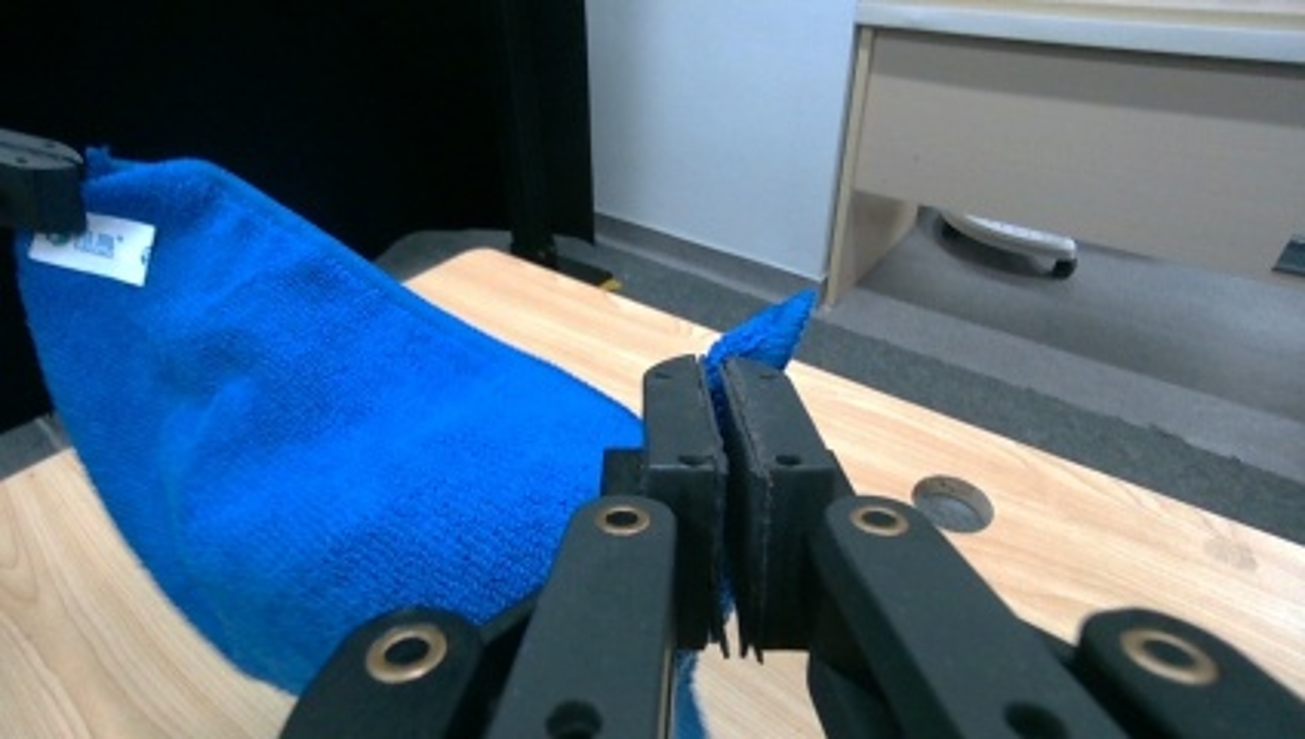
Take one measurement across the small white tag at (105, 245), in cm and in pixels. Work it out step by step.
True span ~ 2.9 cm
Edge pixels: (59, 234), (149, 257)
Span in the image = sqrt((149 - 59)**2 + (257 - 234)**2) = 93 px
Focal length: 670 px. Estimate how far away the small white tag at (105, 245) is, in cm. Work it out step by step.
Depth = focal length * true span / span in the image = 670 * 2.9 / 93 = 20.9 cm
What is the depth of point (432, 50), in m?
1.691
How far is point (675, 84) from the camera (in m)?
1.691
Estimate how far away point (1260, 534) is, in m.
0.404
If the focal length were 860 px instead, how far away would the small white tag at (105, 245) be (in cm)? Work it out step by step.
Depth = focal length * true span / span in the image = 860 * 2.9 / 93 = 26.8 cm
